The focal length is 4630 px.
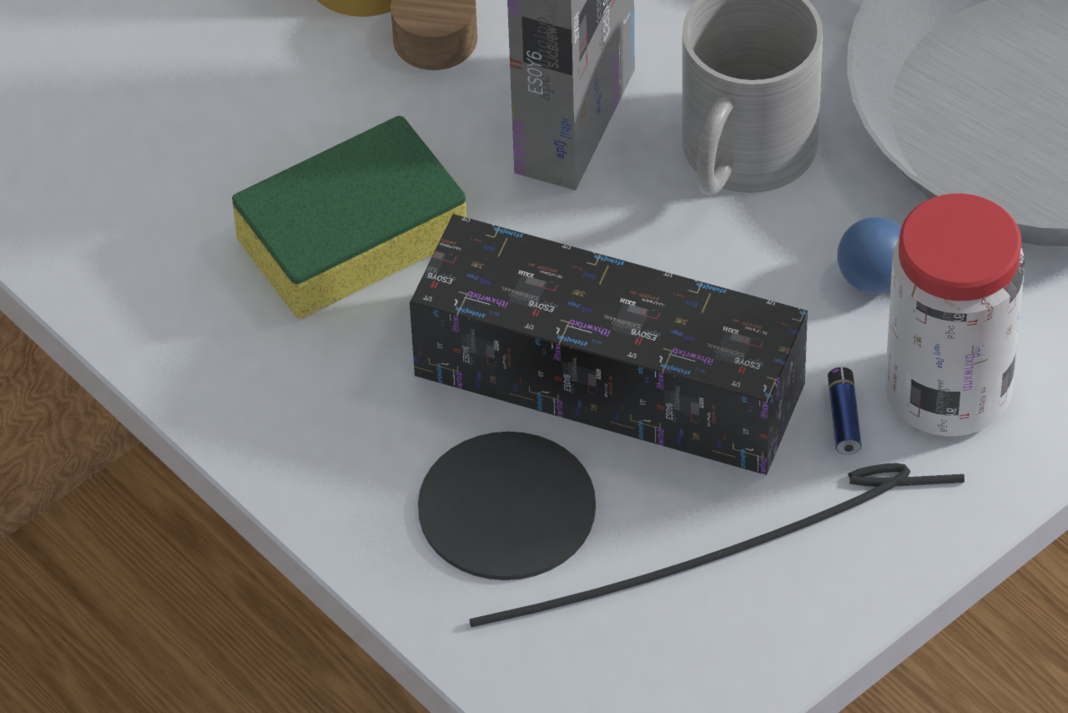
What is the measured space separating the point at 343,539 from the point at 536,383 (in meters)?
0.137

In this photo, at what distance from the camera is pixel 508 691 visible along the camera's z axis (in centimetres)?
243.9

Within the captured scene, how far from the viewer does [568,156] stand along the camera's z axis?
8.606ft

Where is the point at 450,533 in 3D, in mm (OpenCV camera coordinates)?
(-45, 96, 2497)

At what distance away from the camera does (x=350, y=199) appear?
2596 millimetres

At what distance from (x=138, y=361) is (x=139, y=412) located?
34mm

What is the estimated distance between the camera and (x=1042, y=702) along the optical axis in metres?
3.404

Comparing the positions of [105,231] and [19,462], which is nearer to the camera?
[105,231]

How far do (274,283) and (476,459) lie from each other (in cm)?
16.7

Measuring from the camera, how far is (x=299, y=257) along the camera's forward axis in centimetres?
257.2

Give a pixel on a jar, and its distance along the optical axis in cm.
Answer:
[954, 315], 244.2 cm

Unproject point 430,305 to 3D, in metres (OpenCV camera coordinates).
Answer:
(-0.056, -0.027, 2.512)

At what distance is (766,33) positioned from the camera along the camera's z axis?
2.645 meters

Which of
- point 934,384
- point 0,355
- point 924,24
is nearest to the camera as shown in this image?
point 934,384

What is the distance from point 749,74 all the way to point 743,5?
6.0cm

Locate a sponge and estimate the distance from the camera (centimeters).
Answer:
[347, 216], 258.9 centimeters

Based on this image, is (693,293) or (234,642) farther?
(234,642)

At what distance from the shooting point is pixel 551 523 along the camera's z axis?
249.9cm

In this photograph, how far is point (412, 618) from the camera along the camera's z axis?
2469mm
